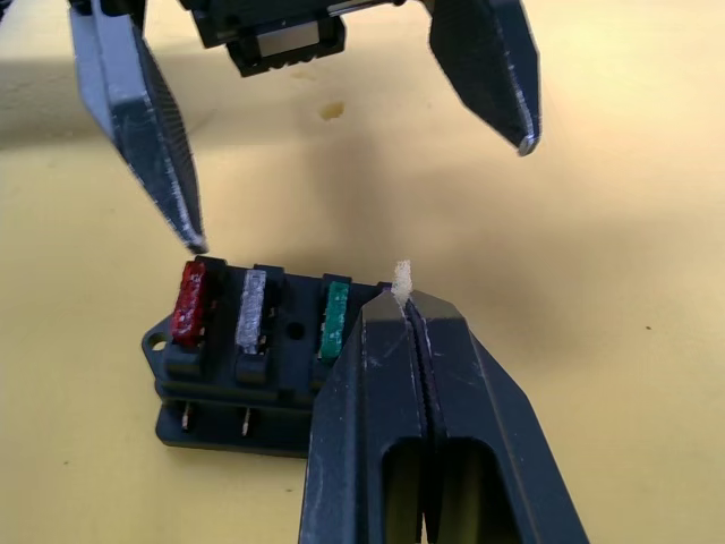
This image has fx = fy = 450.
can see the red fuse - YES
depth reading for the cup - can't see any cup
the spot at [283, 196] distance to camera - 172 millimeters
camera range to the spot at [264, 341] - 114 millimeters
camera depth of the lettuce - not visible
